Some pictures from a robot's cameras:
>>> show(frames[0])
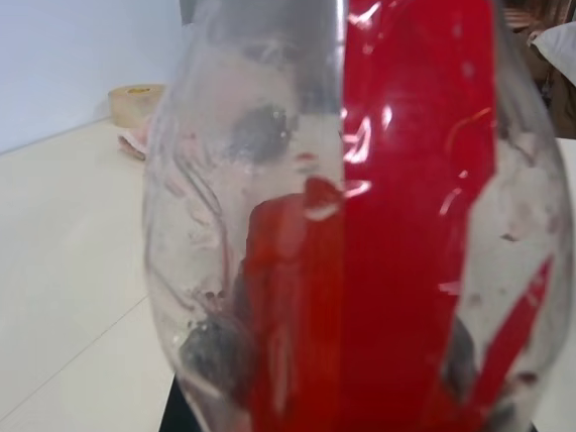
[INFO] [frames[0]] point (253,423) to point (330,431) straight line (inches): 1.3
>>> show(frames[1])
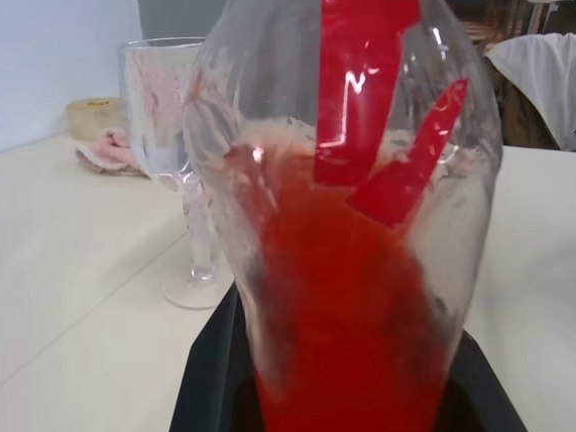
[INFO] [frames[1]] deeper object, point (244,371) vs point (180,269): point (180,269)
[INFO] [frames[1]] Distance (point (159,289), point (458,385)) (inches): 11.2
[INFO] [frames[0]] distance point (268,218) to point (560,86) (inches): 55.1
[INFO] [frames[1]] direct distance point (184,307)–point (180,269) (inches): 1.8
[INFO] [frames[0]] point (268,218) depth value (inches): 5.0
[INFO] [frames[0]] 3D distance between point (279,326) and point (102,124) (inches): 28.5
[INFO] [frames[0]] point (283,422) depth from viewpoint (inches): 2.8
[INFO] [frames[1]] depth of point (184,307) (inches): 11.5
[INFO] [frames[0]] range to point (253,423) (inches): 2.6
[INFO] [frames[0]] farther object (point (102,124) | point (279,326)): point (102,124)
